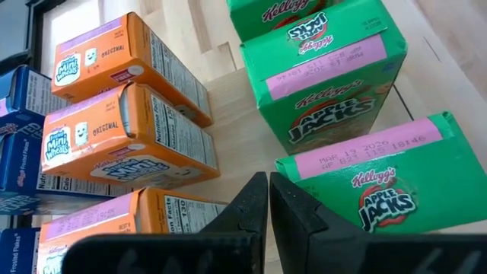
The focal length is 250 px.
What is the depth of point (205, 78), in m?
0.342
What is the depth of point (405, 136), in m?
0.096
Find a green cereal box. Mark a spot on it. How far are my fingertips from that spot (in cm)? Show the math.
Where the fingertips would meet: at (268, 182), depth ≈ 11.0 cm
Green cereal box: at (323, 63), depth ≈ 11.3 cm
Forward = object depth - fingertip depth = 11.3 - 11.0 = 0.3 cm
Right of the fingertips ≈ 2.6 cm
Down from the fingertips ≈ -5.4 cm
Distance = sqrt(forward^2 + right^2 + down^2) = sqrt(0.3^2 + 2.6^2 + (-5.4)^2) = 6.0 cm
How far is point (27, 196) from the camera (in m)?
0.179
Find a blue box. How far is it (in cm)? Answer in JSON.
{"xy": [19, 240], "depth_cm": 15.5}
